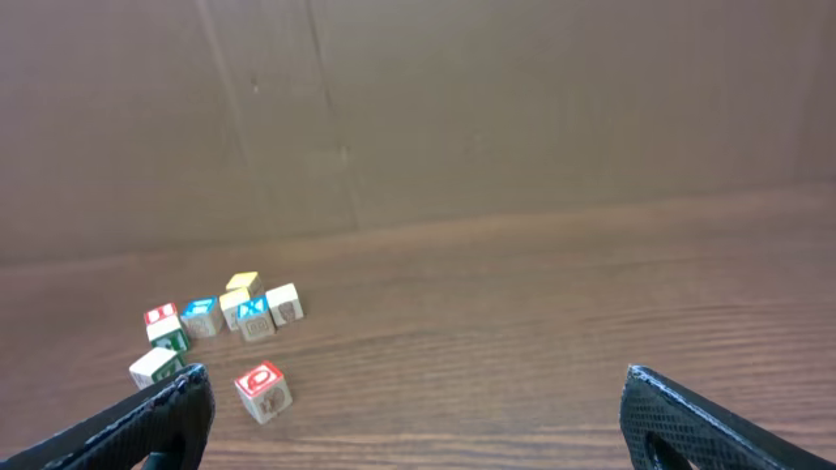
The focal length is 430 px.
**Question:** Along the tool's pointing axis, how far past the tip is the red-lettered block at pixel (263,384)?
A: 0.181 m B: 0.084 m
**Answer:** A

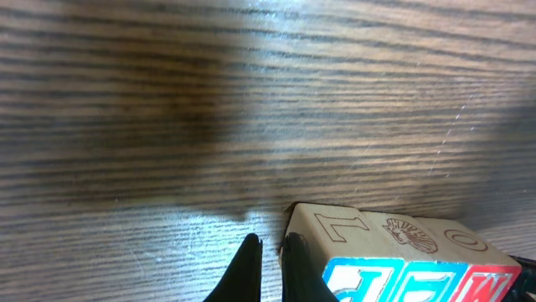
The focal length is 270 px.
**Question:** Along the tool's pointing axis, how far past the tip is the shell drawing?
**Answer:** 0.012 m

